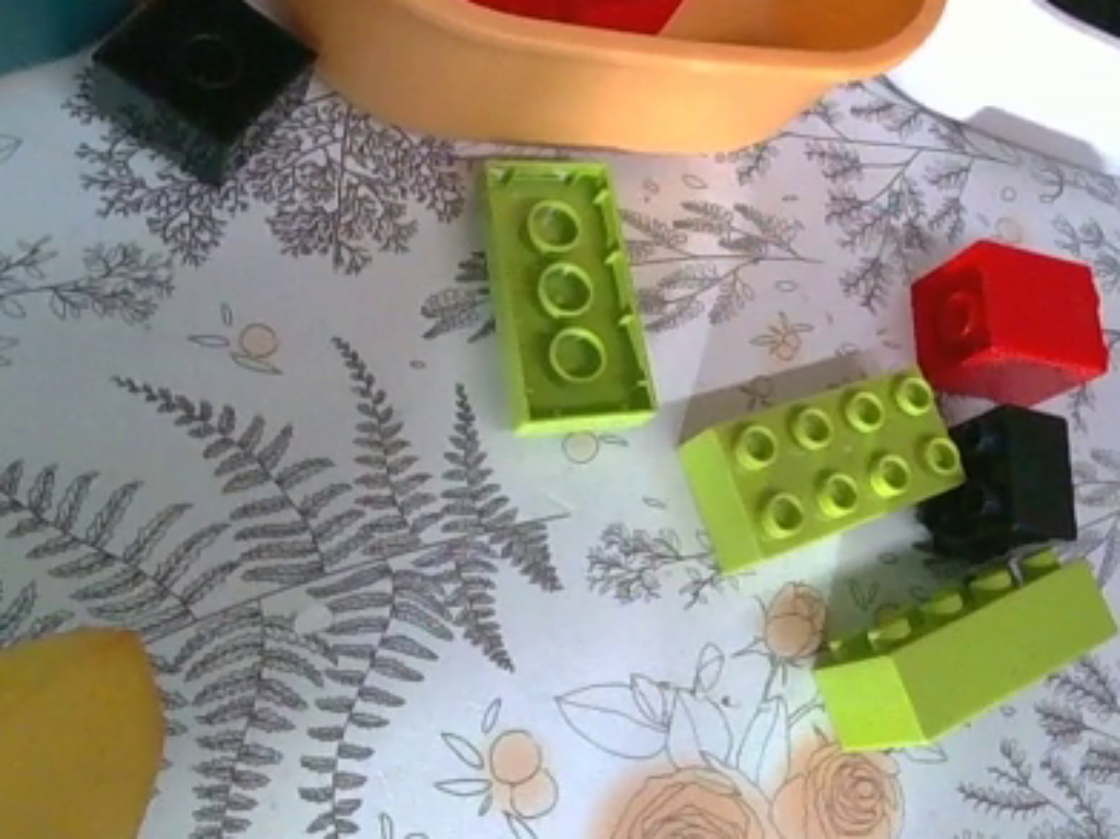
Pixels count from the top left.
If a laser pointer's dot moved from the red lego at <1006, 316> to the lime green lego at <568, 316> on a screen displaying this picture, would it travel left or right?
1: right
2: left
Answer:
2: left
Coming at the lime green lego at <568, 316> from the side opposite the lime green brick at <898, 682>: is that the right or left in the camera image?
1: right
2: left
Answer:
2: left
